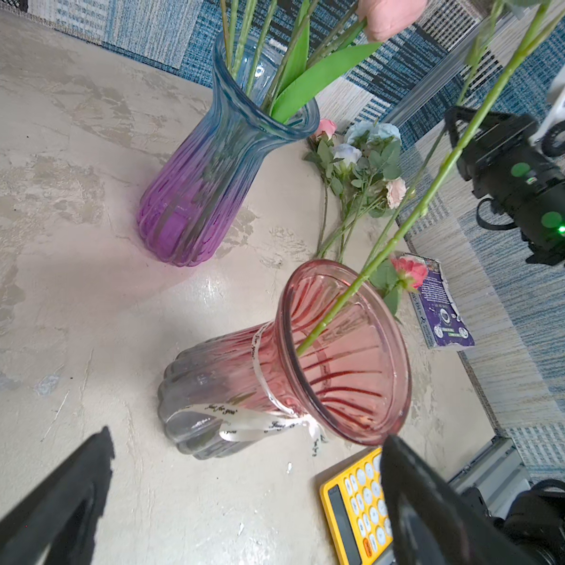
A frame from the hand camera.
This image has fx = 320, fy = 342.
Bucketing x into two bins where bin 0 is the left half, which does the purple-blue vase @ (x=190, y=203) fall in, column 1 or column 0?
column 0

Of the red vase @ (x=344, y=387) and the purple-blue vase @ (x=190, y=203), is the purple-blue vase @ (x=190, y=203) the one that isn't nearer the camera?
yes

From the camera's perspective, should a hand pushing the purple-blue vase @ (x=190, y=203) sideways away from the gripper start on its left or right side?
right

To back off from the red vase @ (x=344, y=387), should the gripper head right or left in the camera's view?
left

